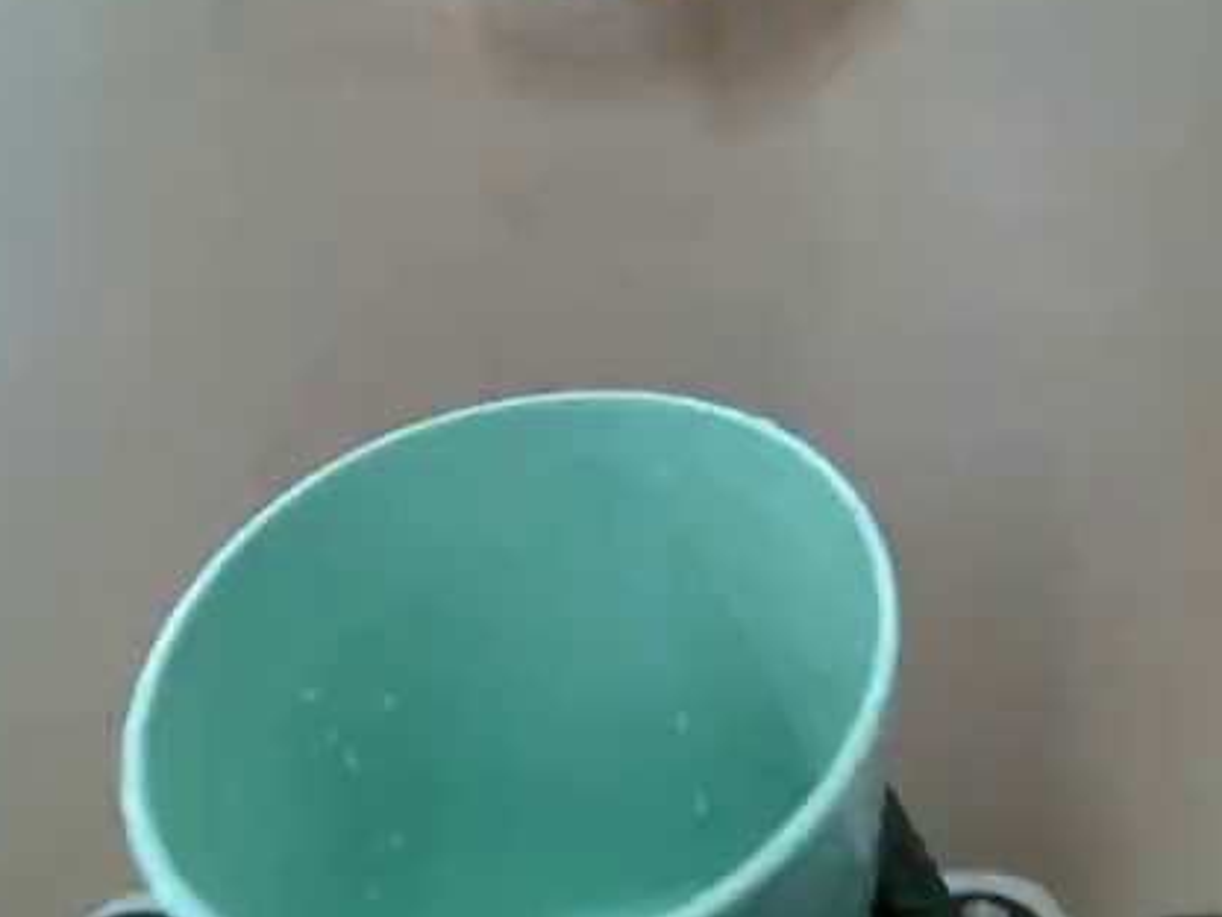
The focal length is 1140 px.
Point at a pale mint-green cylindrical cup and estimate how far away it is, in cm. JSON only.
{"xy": [500, 780], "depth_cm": 15.2}
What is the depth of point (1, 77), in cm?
42.8
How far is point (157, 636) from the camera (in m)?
0.300
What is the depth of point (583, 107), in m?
0.356
